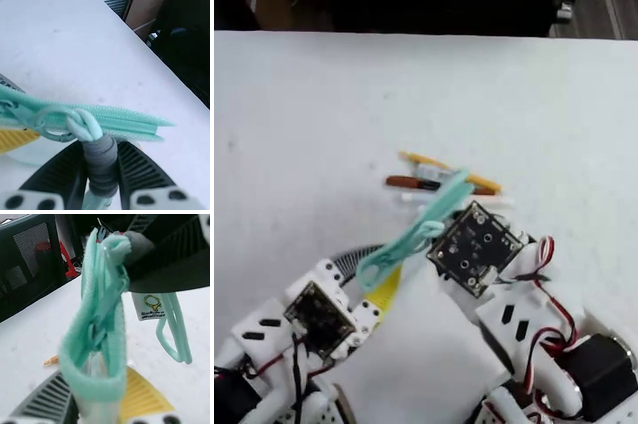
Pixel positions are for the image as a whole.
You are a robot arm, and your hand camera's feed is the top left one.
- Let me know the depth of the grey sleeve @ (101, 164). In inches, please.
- Approximately 4.1 in.
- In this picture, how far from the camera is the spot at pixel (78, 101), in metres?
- Estimated at 0.369 m.
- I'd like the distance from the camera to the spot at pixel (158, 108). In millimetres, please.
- Around 427 mm.
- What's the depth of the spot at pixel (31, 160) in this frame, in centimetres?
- 29.3 cm or so.
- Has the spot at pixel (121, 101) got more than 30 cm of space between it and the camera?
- Yes.
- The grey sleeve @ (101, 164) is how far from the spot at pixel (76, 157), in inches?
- It's about 0.5 in.
